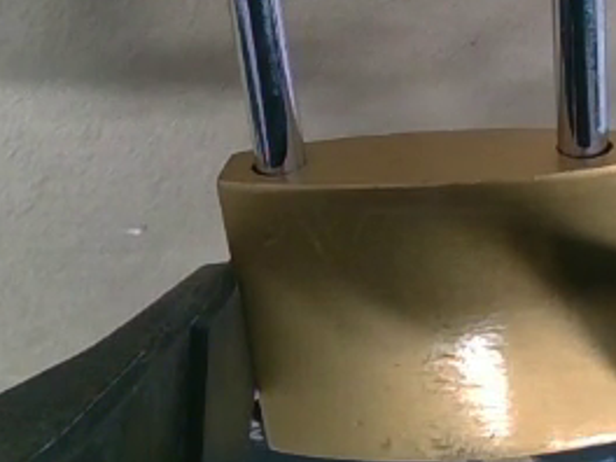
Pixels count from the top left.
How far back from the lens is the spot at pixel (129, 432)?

10.4 centimeters

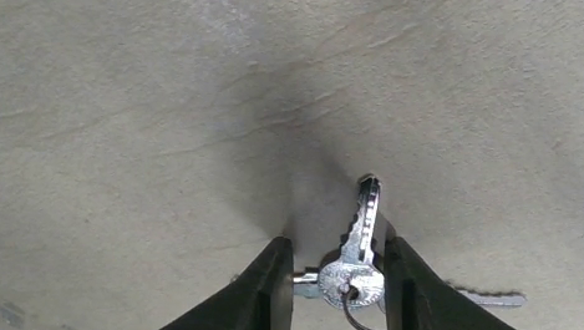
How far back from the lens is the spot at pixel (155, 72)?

12.8 centimeters

